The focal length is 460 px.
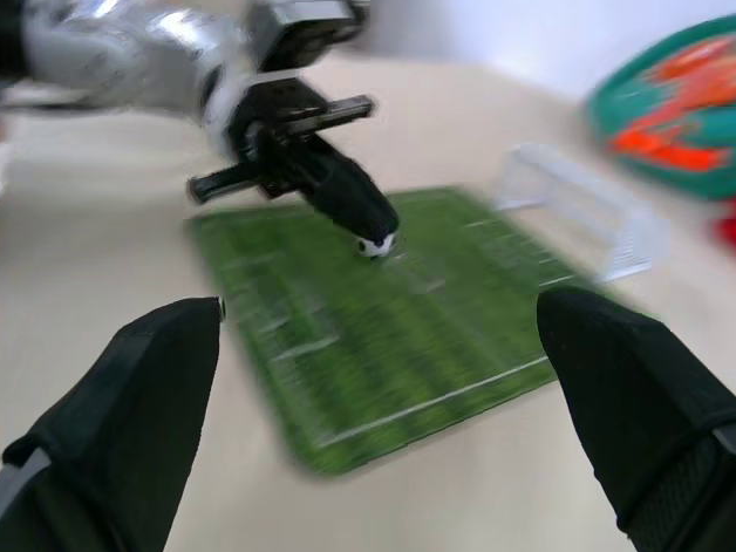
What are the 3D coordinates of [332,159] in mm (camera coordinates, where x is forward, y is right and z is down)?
(256, -20, -64)

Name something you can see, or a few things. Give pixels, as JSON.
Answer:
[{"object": "soccer ball", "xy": [373, 245]}]

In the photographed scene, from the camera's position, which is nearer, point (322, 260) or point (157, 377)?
point (157, 377)

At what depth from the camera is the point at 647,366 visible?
0.066 m

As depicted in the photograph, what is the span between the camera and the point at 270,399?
0.196m

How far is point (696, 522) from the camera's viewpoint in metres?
0.061

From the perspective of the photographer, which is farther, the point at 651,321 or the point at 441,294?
the point at 441,294

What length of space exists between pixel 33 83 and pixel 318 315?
0.221m

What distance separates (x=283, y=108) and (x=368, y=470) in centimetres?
18.8

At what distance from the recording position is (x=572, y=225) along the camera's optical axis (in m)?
0.387

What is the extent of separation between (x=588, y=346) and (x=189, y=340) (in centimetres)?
7.1

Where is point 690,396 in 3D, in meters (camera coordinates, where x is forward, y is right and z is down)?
(0.062, 0.043, 0.016)

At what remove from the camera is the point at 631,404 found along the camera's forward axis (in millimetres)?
70

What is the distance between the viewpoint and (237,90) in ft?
0.831

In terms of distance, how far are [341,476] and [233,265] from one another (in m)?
0.142

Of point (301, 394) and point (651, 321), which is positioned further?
point (301, 394)

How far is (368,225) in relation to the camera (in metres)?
0.247

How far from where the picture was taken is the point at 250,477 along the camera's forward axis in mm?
167
